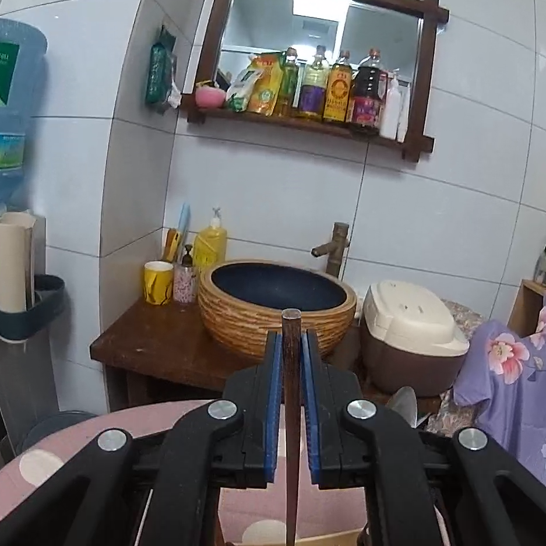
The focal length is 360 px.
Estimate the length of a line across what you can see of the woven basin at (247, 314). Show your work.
Actual size ≈ 34.3 cm
Edges: (198, 302), (350, 323)
Size in the image = √((350 − 198)² + (323 − 302)²) = 153 px
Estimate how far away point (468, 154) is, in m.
1.050
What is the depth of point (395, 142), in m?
0.965
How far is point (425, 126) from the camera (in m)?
1.032
